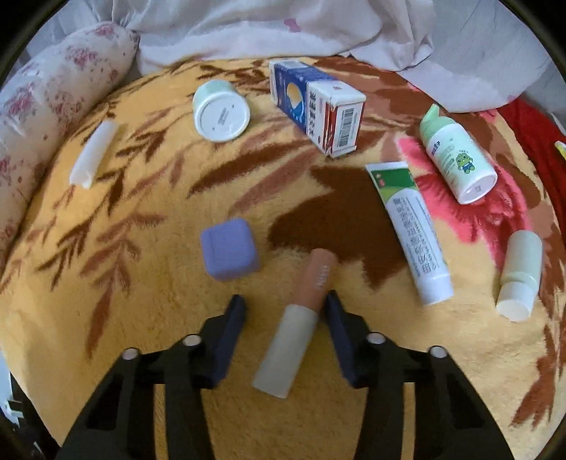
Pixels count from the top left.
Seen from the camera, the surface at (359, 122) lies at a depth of 5.2 in.
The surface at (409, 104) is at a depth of 8.0 in.
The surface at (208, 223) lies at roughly 5.5 in from the camera.
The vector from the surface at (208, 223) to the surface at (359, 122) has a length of 5.1 in.
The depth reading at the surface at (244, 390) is 3.8 in.
